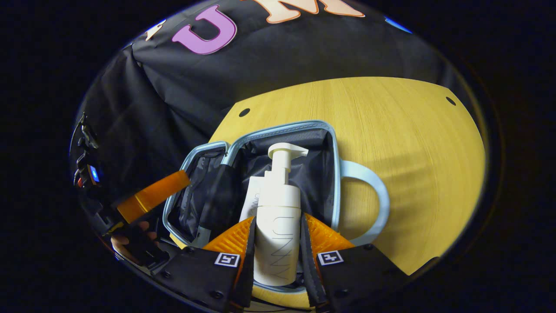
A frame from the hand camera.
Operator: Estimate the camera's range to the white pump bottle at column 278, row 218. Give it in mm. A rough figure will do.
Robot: The camera is 118 mm from the white pump bottle at column 278, row 218.
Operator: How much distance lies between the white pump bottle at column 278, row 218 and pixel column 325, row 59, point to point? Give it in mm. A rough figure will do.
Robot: Looks like 619 mm.
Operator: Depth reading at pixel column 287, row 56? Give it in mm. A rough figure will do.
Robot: I'd say 436 mm.
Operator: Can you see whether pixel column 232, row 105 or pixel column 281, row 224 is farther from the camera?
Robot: Pixel column 232, row 105 is farther.
